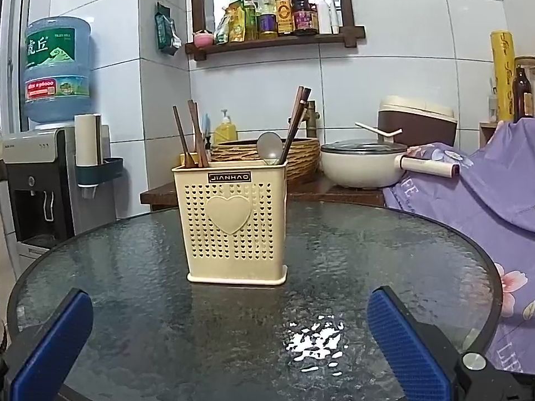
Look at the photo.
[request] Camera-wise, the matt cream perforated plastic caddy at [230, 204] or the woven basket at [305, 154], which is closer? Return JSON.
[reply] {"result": "matt cream perforated plastic caddy"}
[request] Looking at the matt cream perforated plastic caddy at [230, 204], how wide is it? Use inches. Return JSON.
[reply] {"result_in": 5}
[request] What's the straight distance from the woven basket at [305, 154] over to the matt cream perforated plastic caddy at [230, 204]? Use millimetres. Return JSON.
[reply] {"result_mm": 708}
